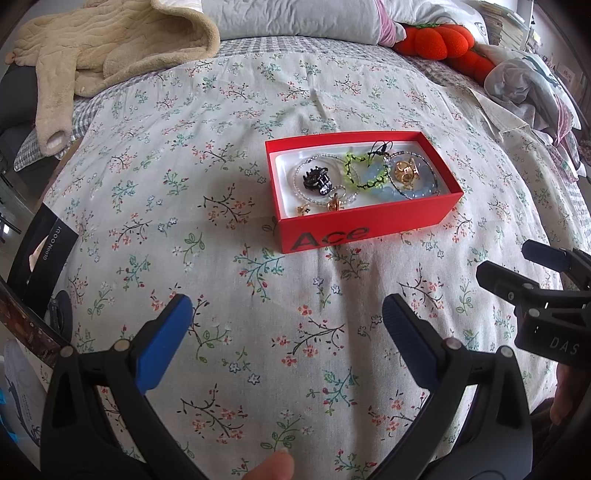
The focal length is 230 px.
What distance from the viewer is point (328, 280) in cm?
19.8

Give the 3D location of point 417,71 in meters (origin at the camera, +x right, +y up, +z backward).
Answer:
(0.350, 0.428, -0.412)

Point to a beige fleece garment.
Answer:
(111, 48)

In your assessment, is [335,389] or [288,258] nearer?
[335,389]

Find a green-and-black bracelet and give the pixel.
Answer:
[366, 172]

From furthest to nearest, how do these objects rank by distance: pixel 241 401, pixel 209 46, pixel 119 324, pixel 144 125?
pixel 209 46, pixel 144 125, pixel 119 324, pixel 241 401

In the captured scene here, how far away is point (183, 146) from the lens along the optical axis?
281 millimetres

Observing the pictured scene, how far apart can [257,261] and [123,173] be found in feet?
0.802

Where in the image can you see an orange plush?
[440,43]

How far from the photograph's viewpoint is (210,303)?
0.608ft

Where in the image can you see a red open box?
(333, 231)

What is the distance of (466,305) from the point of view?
165mm

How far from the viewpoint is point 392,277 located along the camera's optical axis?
0.610 feet

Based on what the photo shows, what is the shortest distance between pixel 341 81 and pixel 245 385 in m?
0.495

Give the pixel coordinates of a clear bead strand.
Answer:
[301,185]

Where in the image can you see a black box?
(41, 252)

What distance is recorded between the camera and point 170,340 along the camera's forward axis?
8.0 centimetres

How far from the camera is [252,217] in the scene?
0.741 feet

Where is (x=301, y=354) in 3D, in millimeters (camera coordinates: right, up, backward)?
(13, -96, -162)

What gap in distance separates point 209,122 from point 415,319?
1.168ft

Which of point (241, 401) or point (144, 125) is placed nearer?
point (241, 401)

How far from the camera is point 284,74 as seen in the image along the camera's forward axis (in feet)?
1.194

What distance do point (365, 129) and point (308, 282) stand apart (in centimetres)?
23.1
